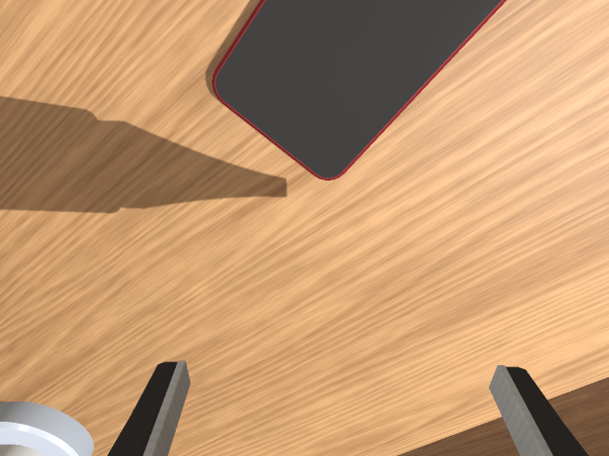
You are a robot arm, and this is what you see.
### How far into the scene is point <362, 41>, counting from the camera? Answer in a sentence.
Seen from the camera, point <362, 41> lies at a depth of 156 mm.

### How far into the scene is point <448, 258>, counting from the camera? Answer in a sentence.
Seen from the camera, point <448, 258> lies at a depth of 216 mm.

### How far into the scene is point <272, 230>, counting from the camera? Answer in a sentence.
Seen from the camera, point <272, 230> lies at a depth of 212 mm.

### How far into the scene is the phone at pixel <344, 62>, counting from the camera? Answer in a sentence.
Seen from the camera, the phone at pixel <344, 62> lies at a depth of 160 mm.

